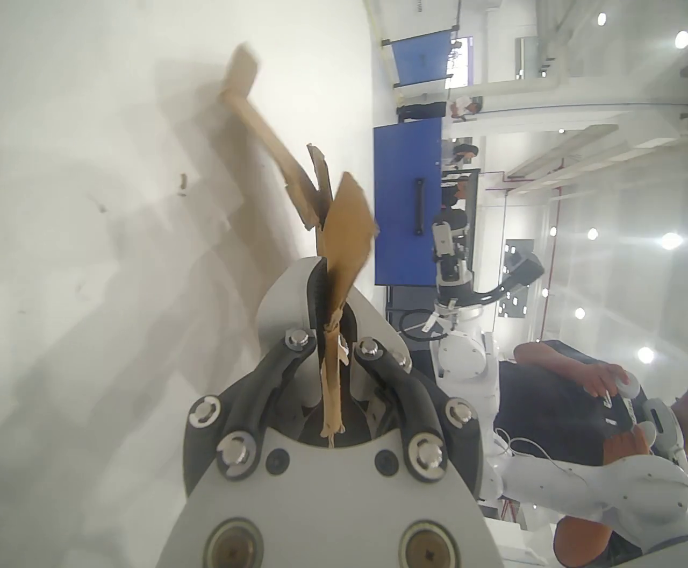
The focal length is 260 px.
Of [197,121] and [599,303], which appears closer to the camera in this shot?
[197,121]

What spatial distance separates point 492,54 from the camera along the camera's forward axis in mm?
4810

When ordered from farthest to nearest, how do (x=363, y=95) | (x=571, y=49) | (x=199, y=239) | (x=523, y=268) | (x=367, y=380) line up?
(x=571, y=49)
(x=363, y=95)
(x=523, y=268)
(x=199, y=239)
(x=367, y=380)

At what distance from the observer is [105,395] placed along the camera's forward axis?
3.72 inches

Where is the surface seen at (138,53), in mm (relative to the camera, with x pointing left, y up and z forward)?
(85, 101, 102)

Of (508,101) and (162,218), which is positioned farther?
(508,101)

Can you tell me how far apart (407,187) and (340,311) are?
0.589 meters

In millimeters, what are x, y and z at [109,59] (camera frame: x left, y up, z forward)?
(89, 89, 91)

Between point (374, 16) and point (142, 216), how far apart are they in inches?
180.74

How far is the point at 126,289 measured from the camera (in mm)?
103

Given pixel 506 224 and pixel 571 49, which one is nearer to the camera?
pixel 571 49

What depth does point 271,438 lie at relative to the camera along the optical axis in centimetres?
6.3

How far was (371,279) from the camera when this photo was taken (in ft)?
1.998

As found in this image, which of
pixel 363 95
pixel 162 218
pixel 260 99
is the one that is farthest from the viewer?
pixel 363 95

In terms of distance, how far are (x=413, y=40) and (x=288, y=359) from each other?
490.8 centimetres

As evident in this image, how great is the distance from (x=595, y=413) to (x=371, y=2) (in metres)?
4.440

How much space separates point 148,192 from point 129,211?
0.043 ft

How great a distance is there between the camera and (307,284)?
11.8 centimetres

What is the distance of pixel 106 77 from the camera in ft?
0.298

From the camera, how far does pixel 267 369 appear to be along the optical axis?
8.2cm

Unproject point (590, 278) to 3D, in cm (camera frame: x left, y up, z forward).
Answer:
(-530.2, 11.3, 498.9)

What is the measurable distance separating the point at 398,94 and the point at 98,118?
5805 millimetres

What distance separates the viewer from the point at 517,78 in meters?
4.744
